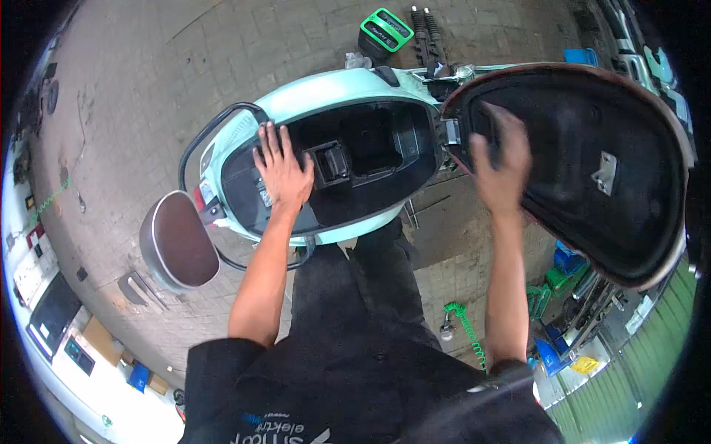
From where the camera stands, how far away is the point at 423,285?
1.69 metres

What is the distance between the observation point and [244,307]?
28.0 cm

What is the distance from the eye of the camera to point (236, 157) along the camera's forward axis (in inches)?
17.81

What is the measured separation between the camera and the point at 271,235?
0.40m

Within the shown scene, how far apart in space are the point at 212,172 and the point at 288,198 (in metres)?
0.27

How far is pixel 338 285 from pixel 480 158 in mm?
412

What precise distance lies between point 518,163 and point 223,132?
634mm

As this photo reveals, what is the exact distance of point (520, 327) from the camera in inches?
10.50

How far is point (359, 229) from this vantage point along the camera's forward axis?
631mm

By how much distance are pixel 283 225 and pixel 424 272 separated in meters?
1.42

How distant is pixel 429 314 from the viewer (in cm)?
188.7

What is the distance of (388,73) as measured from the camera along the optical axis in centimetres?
67.4

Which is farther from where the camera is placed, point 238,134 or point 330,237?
point 330,237

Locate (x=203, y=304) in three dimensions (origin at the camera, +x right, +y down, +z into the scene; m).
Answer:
(-1.421, 0.795, 1.714)

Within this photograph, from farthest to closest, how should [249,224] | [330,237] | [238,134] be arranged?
[330,237] → [249,224] → [238,134]

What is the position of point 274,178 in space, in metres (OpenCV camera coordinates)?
(-0.164, -0.086, 0.448)

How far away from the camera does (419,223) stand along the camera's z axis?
138.5 cm

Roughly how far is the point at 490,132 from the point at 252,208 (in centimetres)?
49.9

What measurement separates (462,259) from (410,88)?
1.30m

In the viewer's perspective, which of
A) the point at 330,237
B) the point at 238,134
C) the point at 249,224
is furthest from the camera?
the point at 330,237

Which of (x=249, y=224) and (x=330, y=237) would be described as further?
(x=330, y=237)

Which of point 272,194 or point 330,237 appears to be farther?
point 330,237

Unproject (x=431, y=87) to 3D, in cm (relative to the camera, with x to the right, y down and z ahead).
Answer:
(27.8, -47.8, 69.4)
